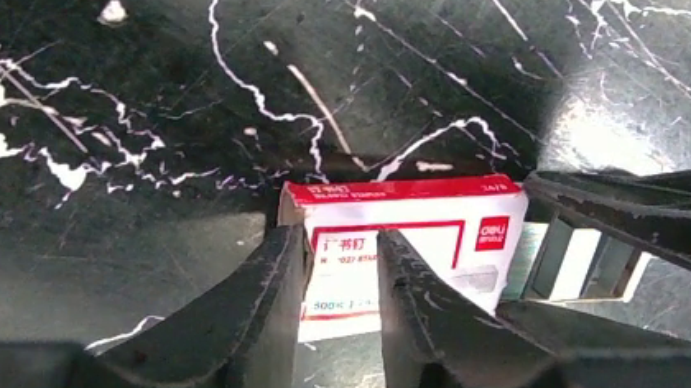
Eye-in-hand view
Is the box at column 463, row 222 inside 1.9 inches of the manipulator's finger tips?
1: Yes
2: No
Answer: 1: Yes
